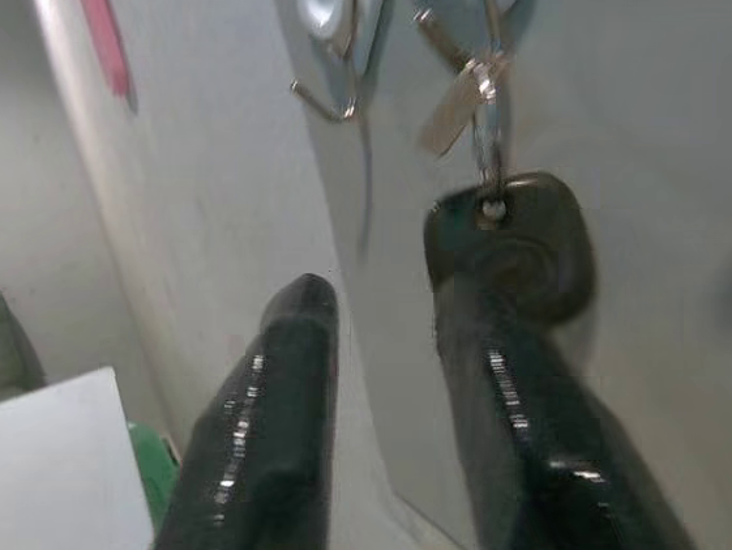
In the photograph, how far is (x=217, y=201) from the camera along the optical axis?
16.17 inches

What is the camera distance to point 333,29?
0.550 ft

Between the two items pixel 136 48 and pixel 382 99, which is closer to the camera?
pixel 382 99

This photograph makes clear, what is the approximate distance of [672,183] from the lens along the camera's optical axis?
3.72 inches

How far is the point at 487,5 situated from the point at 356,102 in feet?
0.258

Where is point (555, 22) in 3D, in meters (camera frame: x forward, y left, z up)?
(0.105, -0.037, 0.050)

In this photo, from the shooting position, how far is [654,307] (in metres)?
0.104

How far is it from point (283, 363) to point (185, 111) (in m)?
0.391

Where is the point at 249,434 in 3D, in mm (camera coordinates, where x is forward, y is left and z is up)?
(61, 14, -18)

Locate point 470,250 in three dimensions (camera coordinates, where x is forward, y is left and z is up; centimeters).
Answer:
(10.9, -2.1, 0.5)

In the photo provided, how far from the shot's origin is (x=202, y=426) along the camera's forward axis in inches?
2.54

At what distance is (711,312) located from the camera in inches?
3.76

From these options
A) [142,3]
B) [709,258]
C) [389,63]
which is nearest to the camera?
[709,258]

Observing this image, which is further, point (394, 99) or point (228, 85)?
point (228, 85)

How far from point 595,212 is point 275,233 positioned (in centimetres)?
22.4

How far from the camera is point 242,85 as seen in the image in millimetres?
289

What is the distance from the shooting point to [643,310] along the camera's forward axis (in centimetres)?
10.6

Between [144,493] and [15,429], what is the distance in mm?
504

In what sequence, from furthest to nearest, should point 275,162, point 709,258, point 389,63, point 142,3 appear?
point 142,3, point 275,162, point 389,63, point 709,258

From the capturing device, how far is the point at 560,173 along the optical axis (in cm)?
11.3

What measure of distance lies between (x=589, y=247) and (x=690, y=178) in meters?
0.023

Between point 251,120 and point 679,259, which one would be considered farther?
point 251,120
